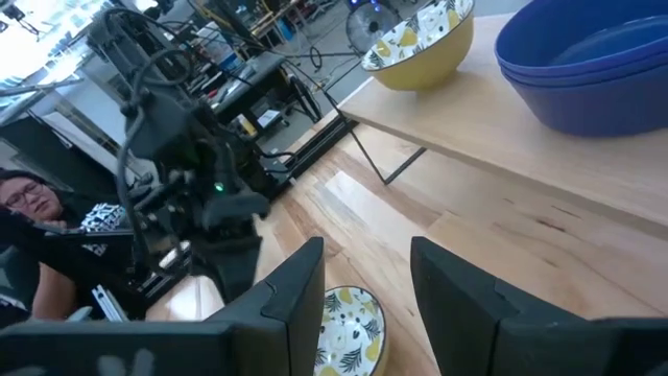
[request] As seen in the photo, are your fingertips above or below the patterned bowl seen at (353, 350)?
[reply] In the photo, the fingertips are above the patterned bowl seen at (353, 350).
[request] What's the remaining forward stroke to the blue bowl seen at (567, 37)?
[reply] 16.3 cm along the approach axis.
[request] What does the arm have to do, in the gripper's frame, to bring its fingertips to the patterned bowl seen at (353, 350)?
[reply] In the end effector's own frame, reaching the patterned bowl seen at (353, 350) takes a move of 0.7 cm right, 22.4 cm down and 17.5 cm forward.
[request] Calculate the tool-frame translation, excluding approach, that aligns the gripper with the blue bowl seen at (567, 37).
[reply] In the gripper's frame, pointing the fingers straight at the blue bowl seen at (567, 37) calls for a shift of 15.1 cm right and 7.3 cm up.
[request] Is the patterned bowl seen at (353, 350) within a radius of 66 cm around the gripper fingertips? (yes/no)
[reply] yes
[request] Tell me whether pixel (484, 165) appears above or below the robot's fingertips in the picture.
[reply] In the picture, pixel (484, 165) is above the robot's fingertips.
